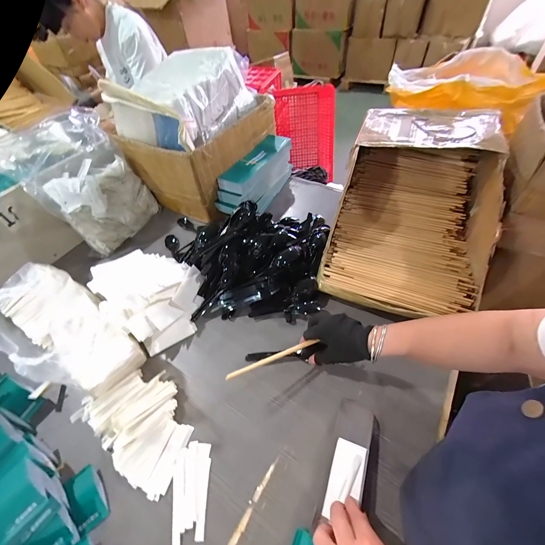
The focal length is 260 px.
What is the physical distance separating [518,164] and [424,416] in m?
0.508

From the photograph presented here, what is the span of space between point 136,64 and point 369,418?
1.427m

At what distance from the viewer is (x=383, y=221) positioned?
0.627 metres

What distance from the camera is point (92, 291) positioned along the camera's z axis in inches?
23.58

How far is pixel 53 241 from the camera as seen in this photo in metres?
0.699

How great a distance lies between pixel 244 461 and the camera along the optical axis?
0.410 meters

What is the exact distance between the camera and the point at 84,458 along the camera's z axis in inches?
16.85

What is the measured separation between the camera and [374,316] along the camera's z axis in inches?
21.48

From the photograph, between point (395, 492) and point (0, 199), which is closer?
point (395, 492)

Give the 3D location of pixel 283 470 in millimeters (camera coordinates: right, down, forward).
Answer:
(17, 301, 398)

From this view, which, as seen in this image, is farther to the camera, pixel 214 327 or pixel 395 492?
pixel 214 327

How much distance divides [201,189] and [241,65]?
0.380 meters

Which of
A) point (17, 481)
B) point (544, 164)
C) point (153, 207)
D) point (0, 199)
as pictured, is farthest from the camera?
point (153, 207)

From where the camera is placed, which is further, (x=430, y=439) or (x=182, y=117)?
(x=182, y=117)

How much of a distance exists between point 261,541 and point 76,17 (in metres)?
1.568

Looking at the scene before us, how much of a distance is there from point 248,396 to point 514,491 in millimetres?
360

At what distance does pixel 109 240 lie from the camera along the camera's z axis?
0.713 meters

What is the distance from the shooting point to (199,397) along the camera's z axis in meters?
0.471

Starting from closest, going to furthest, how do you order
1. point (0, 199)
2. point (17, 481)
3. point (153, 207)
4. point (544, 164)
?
point (17, 481) < point (544, 164) < point (0, 199) < point (153, 207)

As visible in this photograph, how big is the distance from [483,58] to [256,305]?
993 mm

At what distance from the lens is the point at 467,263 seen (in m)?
0.573

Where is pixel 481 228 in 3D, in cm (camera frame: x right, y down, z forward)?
(45.0, -9.4, 56.2)

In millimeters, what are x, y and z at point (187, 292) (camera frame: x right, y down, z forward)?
(-183, 43, 562)
